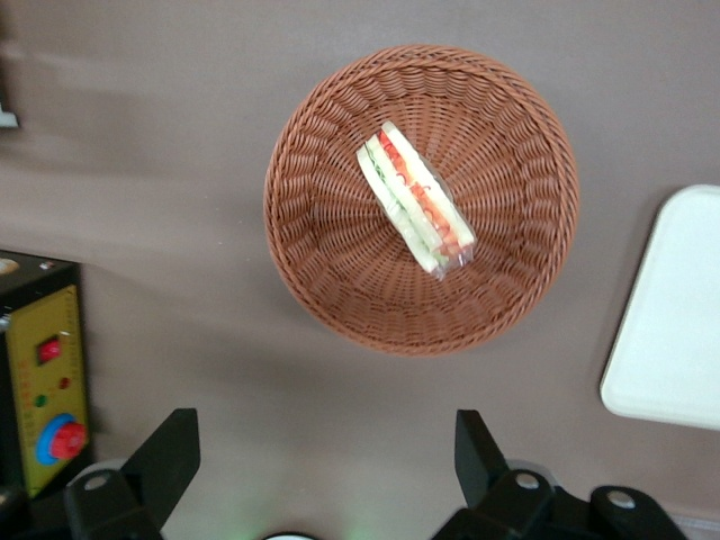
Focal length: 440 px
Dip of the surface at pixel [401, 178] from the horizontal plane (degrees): 42
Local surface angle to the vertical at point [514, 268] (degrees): 30
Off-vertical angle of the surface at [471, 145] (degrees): 78
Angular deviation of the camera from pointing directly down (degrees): 18
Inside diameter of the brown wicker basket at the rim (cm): 27
